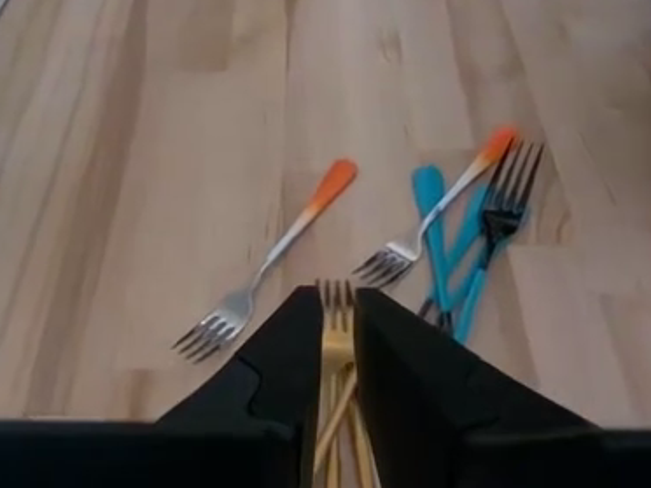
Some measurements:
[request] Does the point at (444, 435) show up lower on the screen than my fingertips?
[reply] yes
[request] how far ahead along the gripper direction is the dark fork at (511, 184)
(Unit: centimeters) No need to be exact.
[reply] about 26 cm
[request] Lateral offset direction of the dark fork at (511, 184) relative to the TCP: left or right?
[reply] right
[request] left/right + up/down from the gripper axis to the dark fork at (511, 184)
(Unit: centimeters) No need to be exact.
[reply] 13 cm right / 5 cm down
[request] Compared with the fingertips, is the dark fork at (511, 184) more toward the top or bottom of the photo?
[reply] top
